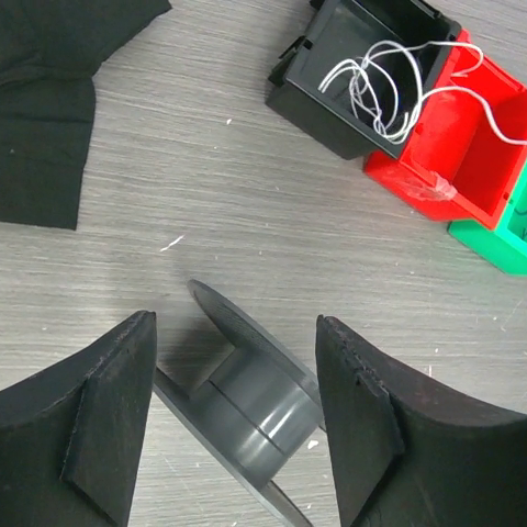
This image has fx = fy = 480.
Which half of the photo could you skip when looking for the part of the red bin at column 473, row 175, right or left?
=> left
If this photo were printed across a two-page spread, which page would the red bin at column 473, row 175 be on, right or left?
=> right
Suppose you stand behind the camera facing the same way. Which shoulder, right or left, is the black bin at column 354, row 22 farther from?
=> left
